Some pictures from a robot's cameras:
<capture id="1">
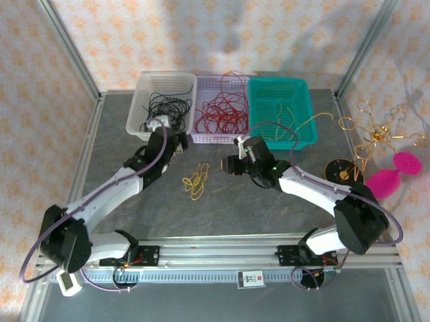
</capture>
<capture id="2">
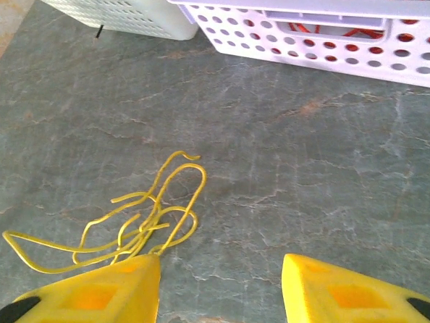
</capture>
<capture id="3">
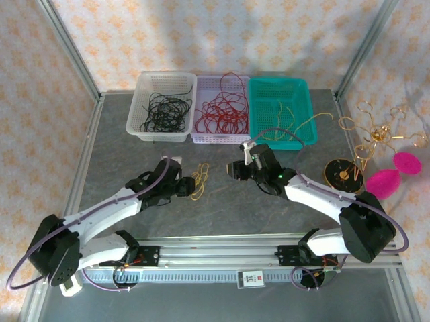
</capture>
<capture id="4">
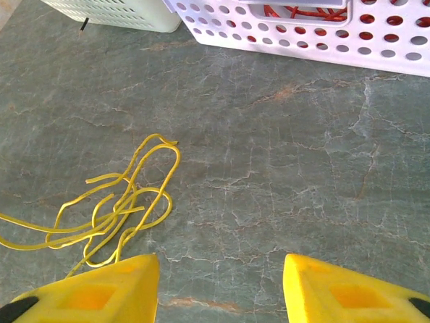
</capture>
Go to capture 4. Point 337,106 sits 21 cm from the camera.
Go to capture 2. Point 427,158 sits 18 cm from the camera.
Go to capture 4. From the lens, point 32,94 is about 39 cm away.
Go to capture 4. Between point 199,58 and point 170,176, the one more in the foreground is point 170,176.
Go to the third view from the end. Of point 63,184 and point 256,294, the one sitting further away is point 63,184.
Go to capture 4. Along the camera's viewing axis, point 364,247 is 17 cm out.
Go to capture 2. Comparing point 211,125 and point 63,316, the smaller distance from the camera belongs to point 63,316.
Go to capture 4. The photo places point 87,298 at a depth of 7 cm.
